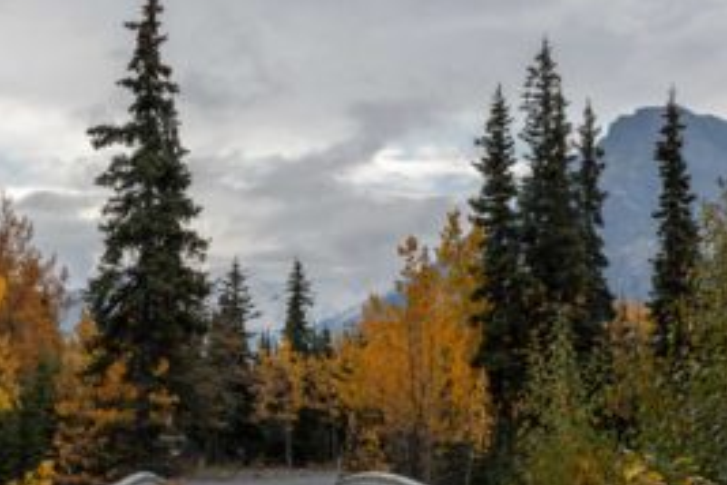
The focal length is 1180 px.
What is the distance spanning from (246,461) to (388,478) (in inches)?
2126

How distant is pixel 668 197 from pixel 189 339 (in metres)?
20.4

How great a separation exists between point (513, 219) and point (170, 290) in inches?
578

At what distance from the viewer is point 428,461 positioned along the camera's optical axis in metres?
33.5

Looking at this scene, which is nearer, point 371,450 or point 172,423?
point 172,423

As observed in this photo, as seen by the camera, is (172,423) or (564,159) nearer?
(172,423)

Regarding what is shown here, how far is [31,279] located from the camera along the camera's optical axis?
51098mm

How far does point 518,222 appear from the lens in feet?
143

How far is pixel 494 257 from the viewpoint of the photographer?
4246 centimetres

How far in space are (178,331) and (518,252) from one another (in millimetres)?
13952

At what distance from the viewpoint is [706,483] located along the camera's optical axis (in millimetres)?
6862

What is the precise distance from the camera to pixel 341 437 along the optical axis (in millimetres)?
75574

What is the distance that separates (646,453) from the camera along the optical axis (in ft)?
27.8

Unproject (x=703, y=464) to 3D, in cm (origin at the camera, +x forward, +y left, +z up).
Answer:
(842, -240, -158)

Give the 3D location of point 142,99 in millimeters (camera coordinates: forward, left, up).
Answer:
(35364, 6605, 4243)

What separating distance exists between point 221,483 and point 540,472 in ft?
126

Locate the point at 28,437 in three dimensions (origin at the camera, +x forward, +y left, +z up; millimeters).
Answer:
(35104, 10224, -5930)

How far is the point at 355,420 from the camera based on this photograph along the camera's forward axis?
49426mm

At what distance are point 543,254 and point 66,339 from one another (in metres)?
26.7

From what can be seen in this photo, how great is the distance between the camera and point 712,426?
8429 mm

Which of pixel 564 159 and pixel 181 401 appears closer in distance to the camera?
pixel 181 401
